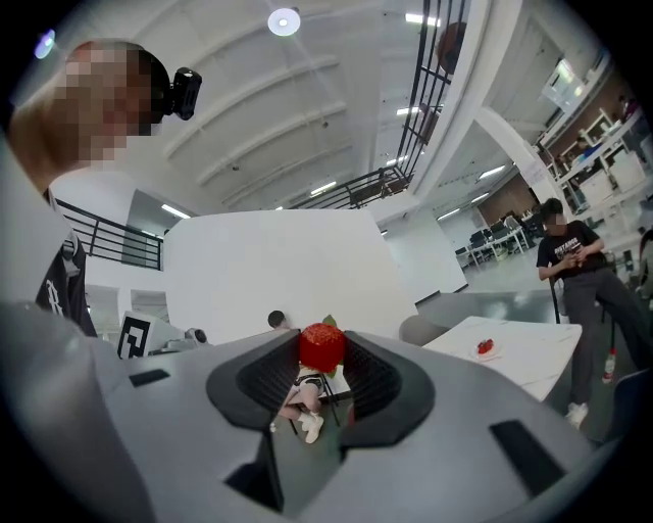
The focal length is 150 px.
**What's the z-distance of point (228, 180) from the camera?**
Roughly 183.1 inches.

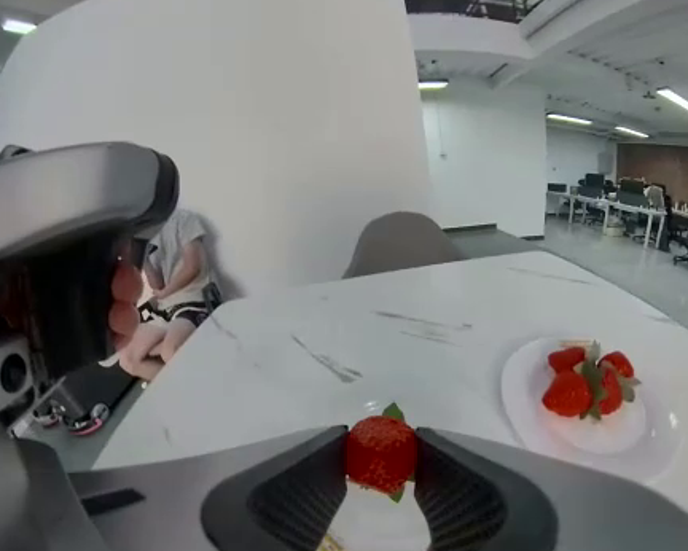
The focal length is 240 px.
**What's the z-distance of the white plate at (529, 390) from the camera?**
Roughly 5.4 inches.

